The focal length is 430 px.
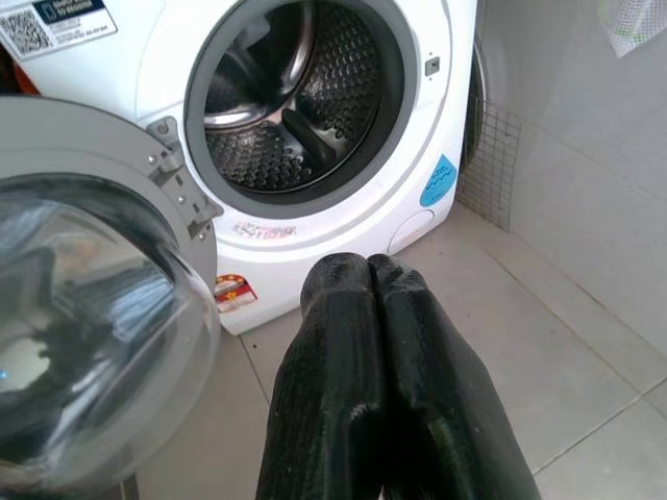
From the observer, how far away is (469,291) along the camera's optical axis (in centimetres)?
88.5

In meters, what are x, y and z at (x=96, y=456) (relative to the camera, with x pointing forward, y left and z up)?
(0.415, 0.237, -0.205)

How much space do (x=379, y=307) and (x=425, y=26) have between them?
0.601 m

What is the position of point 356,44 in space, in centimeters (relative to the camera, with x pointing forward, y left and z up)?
(68.0, -3.0, 32.6)

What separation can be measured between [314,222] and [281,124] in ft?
1.168

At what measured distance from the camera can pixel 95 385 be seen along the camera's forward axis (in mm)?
399

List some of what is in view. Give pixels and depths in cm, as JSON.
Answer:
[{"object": "steel drum", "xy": [287, 104], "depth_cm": 96.0}]

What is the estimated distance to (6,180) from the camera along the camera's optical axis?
0.363m

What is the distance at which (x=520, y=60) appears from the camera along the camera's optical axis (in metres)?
0.701

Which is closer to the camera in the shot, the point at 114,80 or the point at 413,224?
the point at 114,80

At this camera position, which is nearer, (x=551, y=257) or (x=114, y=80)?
(x=114, y=80)

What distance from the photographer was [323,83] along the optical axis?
33.46 inches

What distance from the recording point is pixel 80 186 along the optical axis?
0.405 meters

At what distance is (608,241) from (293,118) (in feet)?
2.186

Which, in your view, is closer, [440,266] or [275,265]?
[275,265]

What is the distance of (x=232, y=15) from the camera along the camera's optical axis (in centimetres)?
45.4

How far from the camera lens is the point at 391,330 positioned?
2.69 inches

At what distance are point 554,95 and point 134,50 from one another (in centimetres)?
60.5
